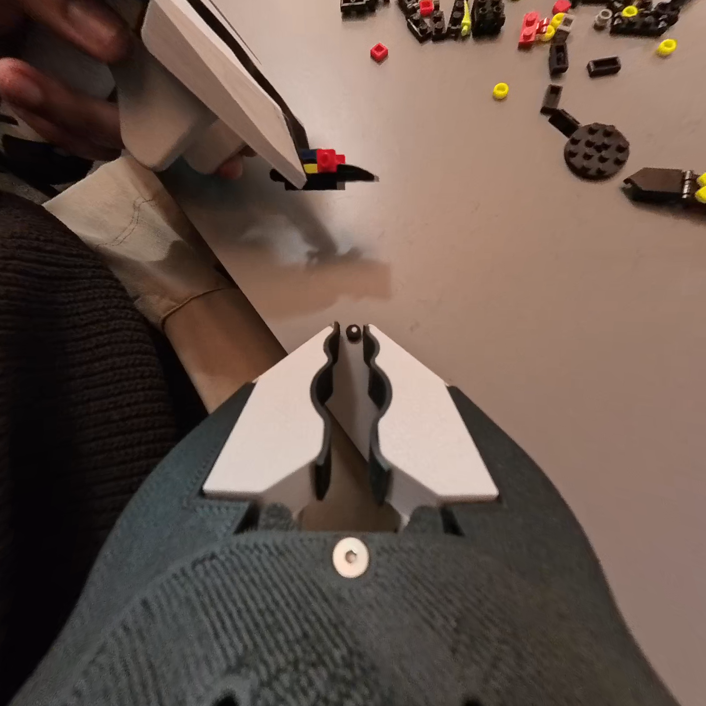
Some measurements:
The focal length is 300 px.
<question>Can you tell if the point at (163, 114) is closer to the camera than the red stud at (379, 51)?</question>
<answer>Yep.</answer>
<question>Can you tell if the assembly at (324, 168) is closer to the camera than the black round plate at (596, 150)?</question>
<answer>Yep.</answer>
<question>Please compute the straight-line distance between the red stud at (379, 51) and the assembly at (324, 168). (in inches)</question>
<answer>Best guess: 5.1 inches.</answer>
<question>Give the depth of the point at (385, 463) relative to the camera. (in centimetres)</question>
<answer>I'd say 7.1 centimetres.</answer>
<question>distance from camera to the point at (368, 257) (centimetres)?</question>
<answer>Maybe 16.4 centimetres.</answer>
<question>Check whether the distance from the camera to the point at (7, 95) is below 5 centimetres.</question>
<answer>Nope.</answer>
